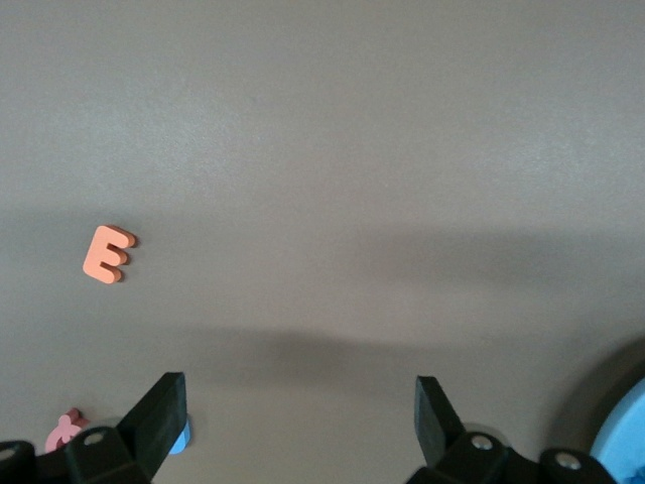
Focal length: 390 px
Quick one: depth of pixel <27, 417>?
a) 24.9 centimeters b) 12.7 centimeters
a) 24.9 centimeters
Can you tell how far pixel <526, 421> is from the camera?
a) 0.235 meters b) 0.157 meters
a) 0.235 meters
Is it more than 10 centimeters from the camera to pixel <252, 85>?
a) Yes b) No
a) Yes
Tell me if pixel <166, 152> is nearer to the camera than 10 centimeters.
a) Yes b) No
b) No
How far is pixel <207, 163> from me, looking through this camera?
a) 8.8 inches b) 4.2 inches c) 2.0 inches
a) 8.8 inches
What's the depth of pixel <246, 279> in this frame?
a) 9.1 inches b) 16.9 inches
a) 9.1 inches
